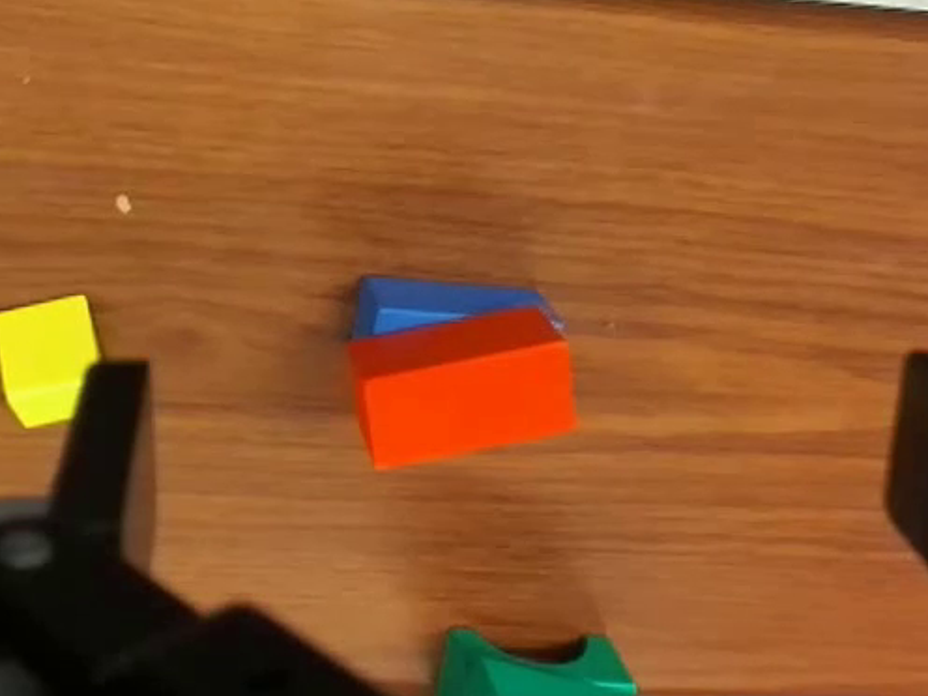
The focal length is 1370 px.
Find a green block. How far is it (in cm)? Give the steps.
Position in the image: (494, 685)
Endpoints: (438, 676), (629, 676)
Apparent size = 629 - 438 = 191 px
Actual size: about 6.7 cm
Distance from the camera = focal length * actual size / apparent size = 1370 * 6.7 / 191 = 48.1 cm
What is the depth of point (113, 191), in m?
0.425
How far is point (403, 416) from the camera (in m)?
0.397
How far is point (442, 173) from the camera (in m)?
0.437
